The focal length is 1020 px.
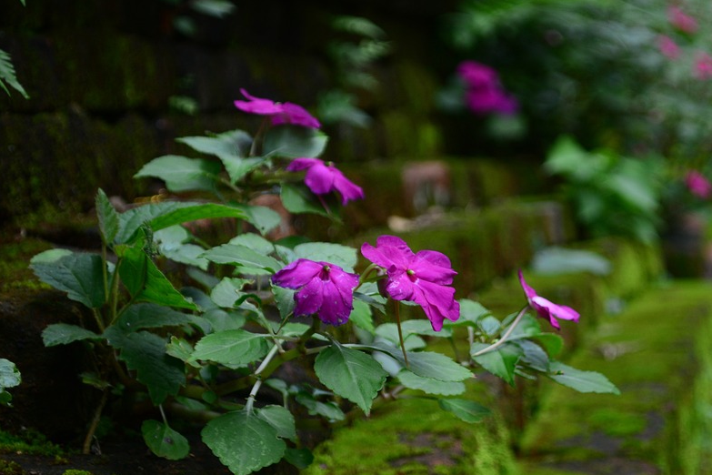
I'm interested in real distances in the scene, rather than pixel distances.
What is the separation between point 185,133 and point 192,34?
0.23m

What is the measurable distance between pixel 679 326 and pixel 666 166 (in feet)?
5.94

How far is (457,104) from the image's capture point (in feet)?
11.2

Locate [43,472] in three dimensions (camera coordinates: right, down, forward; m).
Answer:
(-0.34, 0.26, 1.12)

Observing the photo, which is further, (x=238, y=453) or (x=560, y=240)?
(x=560, y=240)

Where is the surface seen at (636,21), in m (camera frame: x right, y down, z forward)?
(1.05, -0.81, 3.77)

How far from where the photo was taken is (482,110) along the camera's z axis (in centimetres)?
342

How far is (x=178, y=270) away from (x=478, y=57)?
248 cm

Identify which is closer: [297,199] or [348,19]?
[297,199]

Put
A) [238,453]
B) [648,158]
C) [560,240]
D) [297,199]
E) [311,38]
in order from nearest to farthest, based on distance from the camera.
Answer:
[238,453] → [297,199] → [311,38] → [560,240] → [648,158]

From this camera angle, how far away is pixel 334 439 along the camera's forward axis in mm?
1539

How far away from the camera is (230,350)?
108 centimetres

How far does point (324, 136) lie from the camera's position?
1.41 meters

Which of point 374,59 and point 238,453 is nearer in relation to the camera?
point 238,453

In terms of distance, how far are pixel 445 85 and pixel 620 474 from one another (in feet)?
6.94

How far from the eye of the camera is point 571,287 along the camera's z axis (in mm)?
2456

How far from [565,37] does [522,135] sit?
391 mm

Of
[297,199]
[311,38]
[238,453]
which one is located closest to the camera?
[238,453]

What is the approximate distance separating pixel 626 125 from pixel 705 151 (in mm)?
916

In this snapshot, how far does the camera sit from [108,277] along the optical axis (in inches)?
47.3

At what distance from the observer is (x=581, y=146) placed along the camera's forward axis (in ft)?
12.7

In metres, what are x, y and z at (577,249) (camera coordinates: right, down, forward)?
(0.68, 0.04, 3.08)

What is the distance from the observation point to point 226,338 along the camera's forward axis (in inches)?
42.9
